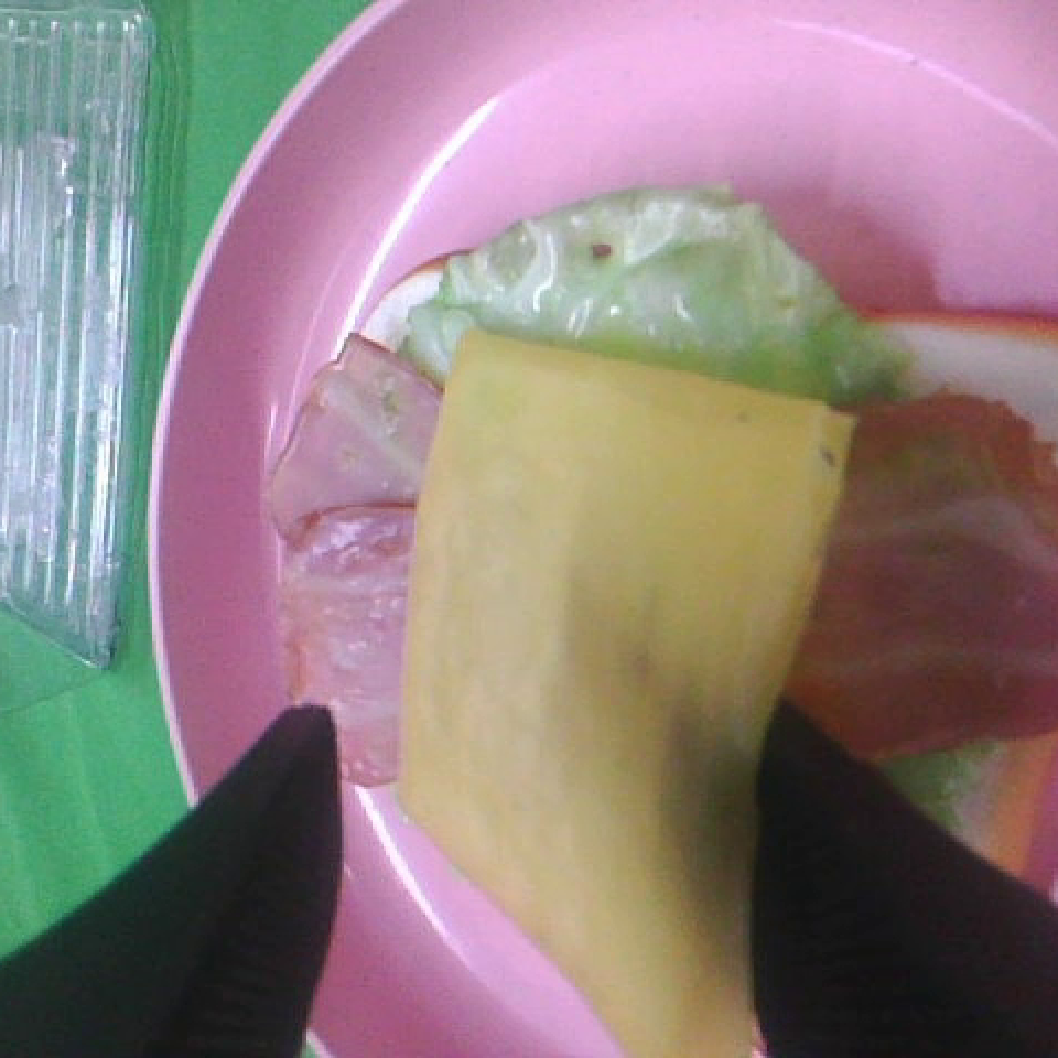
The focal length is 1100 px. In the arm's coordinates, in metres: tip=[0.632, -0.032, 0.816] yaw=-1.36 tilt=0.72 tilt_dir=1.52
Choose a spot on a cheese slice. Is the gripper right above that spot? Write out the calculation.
Cheese slice: pixel (624, 516)
Going straight down, the gripper lands at: (565, 742)
Offset right in the image ~ 0.005 m
Offset up in the image ~ 0.027 m
Image right, in the arm's axes = (cos(yaw), sin(yaw)) = (cos(-1.36), sin(-1.36)) = (0.209, -0.978)
Image up, in the arm's axes = (-sin(yaw), cos(yaw)) = (0.978, 0.209)
Move = offset right * image right + offset up * image up = 0.005 * (0.209, -0.978) + 0.027 * (0.978, 0.209) = (0.027, 0.001) m
New position = tip + move = (0.632, -0.032) + (0.027, 0.001) = (0.659, -0.031) m
Distance to move = sqrt(0.027**2 + 0.001**2) = 0.027 m
Lined up (within 0.02 m)? 0.027 >= 0.02, so no
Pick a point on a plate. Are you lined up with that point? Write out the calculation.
Plate: pixel (1001, 155)
Going straight down, the gripper lands at: (565, 742)
Offset right in the image ~ 0.027 m
Offset up in the image ~ 0.068 m
Image right, in the arm's axes = (cos(yaw), sin(yaw)) = (cos(-1.36), sin(-1.36)) = (0.209, -0.978)
Image up, in the arm's axes = (-sin(yaw), cos(yaw)) = (0.978, 0.209)
Move = offset right * image right + offset up * image up = 0.027 * (0.209, -0.978) + 0.068 * (0.978, 0.209) = (0.072, -0.012) m
New position = tip + move = (0.632, -0.032) + (0.072, -0.012) = (0.704, -0.044) m
Distance to move = sqrt(0.072**2 + (-0.012)**2) = 0.073 m
Lined up (within 0.02 m)? 0.073 >= 0.02, so no
